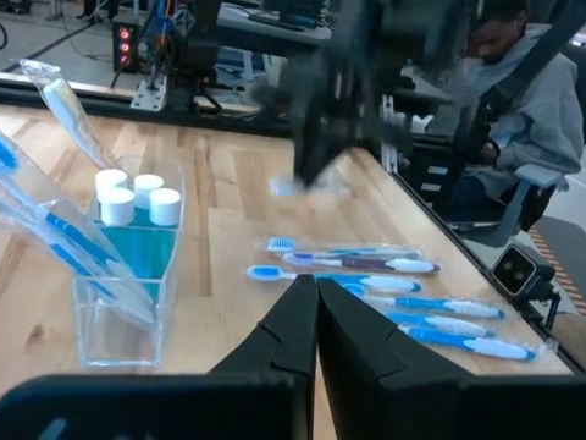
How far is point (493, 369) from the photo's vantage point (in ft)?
1.093

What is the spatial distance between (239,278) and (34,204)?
0.643 ft

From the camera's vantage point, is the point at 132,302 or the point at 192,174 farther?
the point at 192,174

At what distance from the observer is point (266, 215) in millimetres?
454

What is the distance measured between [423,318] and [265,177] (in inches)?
10.84

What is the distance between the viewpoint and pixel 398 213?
53.7 cm

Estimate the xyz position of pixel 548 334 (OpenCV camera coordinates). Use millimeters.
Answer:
(248, 111, 389)

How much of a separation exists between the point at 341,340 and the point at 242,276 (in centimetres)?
28.7

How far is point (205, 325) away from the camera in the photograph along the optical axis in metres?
0.301

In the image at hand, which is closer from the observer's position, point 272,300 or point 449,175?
point 272,300

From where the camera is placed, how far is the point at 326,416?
26.2 cm

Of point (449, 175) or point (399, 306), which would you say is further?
point (449, 175)

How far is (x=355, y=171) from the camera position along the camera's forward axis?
2.043ft

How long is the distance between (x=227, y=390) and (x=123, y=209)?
253 millimetres

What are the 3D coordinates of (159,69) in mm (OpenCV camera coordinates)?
(-218, -245, 634)

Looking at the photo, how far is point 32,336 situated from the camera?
0.841 ft

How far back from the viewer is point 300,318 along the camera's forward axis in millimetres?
79

